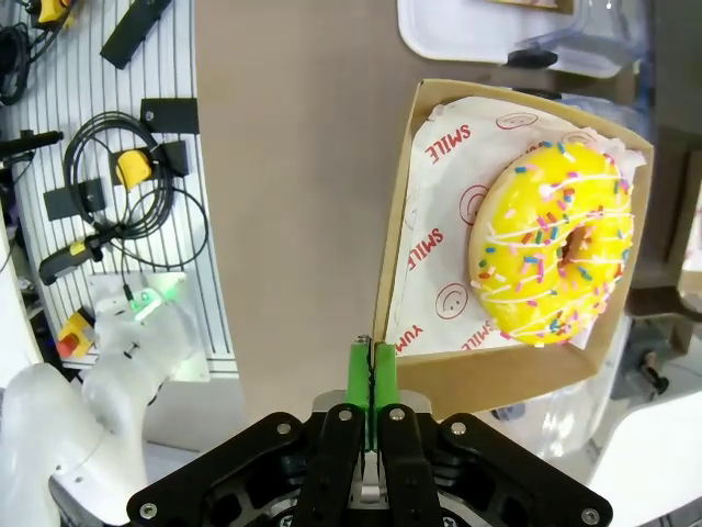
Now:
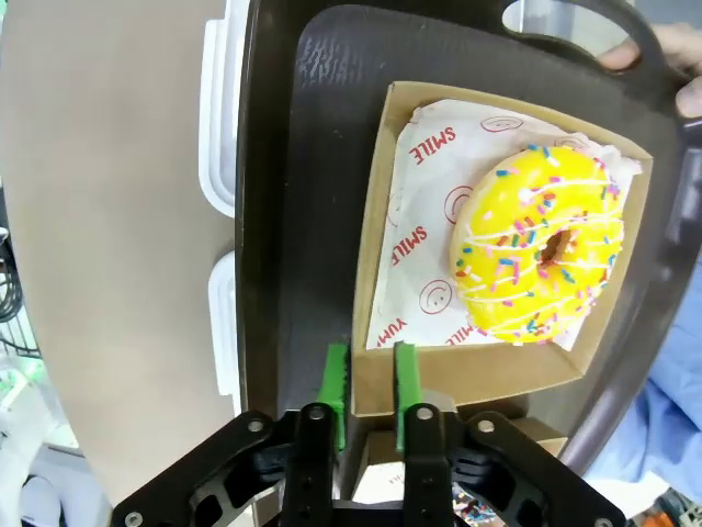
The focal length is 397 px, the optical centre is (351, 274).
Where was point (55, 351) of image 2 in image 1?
[228, 217]
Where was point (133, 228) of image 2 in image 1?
[333, 79]
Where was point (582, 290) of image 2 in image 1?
moved
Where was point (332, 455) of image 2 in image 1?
on the gripper
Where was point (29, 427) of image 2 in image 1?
[163, 343]
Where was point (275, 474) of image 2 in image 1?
on the gripper
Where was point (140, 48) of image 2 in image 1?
out of view
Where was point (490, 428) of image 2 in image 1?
on the gripper
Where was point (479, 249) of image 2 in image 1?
moved
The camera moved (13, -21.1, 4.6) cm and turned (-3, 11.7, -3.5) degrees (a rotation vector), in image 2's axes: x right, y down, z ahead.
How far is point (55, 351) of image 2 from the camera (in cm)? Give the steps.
In image 1: (228, 217)
Lens distortion: too large to triangulate
Depth by eye: about 40.4 cm
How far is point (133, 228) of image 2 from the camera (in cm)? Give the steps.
In image 1: (333, 79)
Lens distortion: too large to triangulate
Depth by eye: about 36.3 cm
